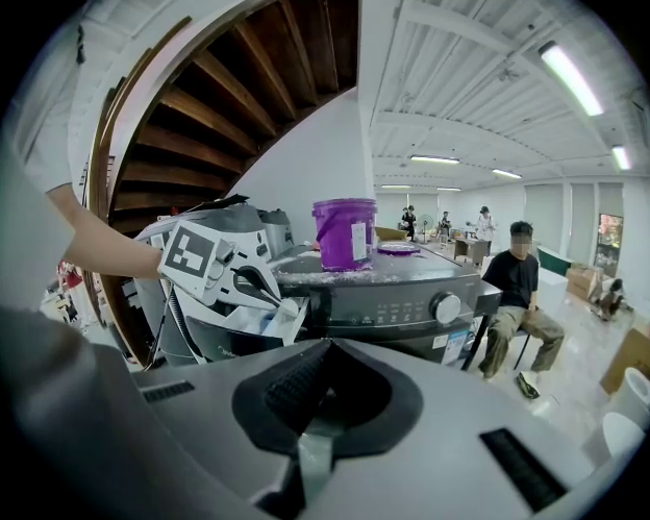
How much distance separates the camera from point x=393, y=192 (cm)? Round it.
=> 494
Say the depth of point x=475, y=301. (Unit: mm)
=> 269
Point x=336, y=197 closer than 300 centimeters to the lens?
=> yep
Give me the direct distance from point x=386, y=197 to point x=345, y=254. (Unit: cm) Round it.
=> 554
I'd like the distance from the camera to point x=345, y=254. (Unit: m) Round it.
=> 0.36
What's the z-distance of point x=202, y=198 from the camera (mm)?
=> 1527
